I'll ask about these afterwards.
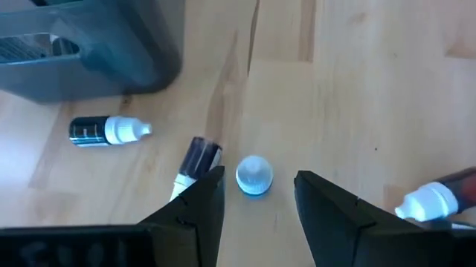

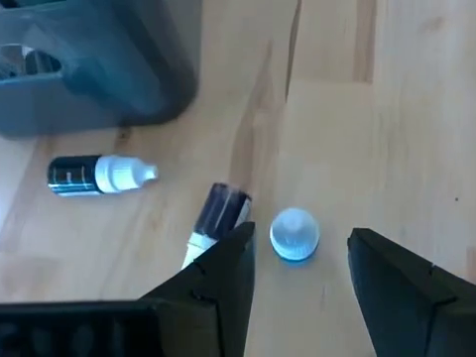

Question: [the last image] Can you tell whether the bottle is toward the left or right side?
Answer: left

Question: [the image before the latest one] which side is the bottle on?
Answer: left

